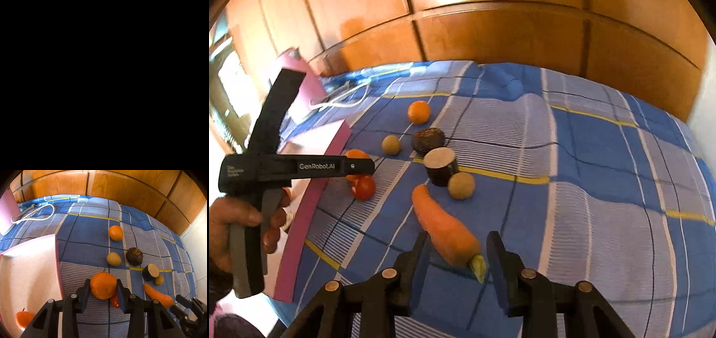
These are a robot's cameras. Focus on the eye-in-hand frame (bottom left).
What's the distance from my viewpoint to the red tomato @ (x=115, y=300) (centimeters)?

About 10.8 centimeters.

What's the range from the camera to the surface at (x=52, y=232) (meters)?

About 0.164 meters.

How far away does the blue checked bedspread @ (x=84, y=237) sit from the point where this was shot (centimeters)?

About 17.8 centimeters.

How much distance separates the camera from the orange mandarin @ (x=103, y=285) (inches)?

About 4.0 inches.

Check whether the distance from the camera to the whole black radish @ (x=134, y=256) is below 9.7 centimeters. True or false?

False.

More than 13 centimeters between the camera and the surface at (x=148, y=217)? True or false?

True.

